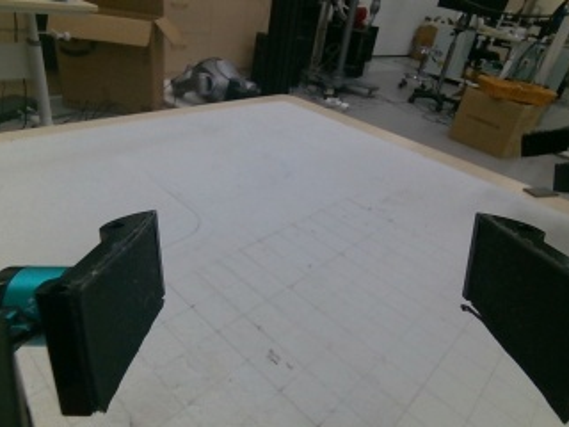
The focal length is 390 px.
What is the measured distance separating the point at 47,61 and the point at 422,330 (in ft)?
8.163

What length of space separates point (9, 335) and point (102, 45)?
2.334 m

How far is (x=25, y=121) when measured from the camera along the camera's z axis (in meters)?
1.884

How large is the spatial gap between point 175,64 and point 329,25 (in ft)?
5.015

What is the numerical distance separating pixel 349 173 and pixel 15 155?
326 millimetres

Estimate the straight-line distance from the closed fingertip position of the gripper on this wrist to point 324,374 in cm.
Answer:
11.5

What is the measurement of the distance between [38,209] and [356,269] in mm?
239

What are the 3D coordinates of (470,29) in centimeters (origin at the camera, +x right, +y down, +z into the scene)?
(153.8, -152.4, 320.9)

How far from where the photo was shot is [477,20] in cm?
324.2

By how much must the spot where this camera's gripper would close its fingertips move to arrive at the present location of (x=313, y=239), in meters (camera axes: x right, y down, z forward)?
(0.016, 0.013, 0.191)

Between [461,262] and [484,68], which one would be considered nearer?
[461,262]

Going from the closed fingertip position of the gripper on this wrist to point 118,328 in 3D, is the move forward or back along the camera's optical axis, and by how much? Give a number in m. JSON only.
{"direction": "back", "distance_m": 0.041}

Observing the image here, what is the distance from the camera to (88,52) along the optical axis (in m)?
2.026

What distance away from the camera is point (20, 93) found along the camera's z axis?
2015 mm

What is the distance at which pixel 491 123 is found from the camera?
2.486m

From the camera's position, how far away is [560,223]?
402mm

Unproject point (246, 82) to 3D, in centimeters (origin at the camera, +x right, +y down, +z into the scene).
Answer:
(-24.1, -82.1, 242.1)

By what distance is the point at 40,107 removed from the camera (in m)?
1.745

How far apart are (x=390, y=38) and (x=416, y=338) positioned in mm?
4704

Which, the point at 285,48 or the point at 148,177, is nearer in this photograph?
the point at 148,177

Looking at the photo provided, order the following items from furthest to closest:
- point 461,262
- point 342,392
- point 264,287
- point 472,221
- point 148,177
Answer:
point 472,221 → point 148,177 → point 461,262 → point 264,287 → point 342,392

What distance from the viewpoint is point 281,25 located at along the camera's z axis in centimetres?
138.5

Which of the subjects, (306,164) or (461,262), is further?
(306,164)

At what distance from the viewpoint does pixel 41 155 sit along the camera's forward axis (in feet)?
1.155

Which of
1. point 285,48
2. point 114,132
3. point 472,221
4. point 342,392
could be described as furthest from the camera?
point 285,48

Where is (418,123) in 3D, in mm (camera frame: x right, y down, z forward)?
(1005, -673, 2910)

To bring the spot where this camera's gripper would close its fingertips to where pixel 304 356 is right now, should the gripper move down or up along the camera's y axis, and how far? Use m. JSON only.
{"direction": "down", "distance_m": 0.069}
